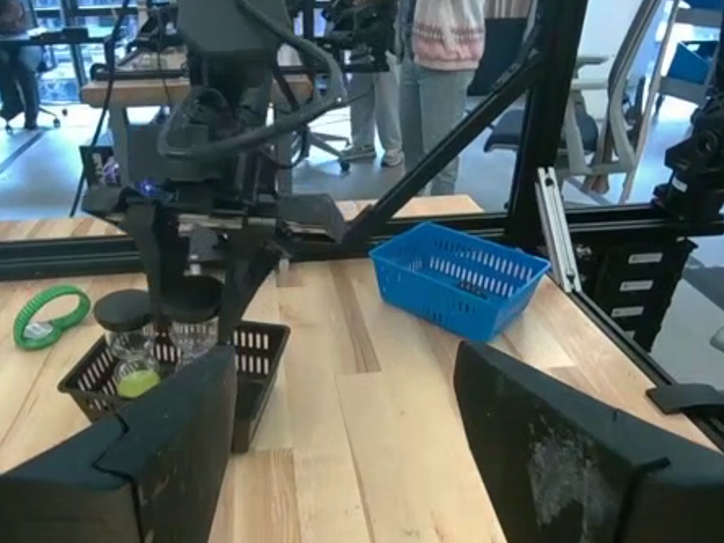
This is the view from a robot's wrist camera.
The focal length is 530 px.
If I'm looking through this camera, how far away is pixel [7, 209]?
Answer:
282.5 centimetres from the camera.
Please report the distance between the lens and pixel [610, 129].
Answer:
About 221.0 centimetres.
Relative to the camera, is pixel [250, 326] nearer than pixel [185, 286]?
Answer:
nope
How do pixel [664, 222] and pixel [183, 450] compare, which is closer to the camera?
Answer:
Closer: pixel [183, 450]
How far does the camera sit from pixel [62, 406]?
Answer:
Estimated at 42.3 centimetres.
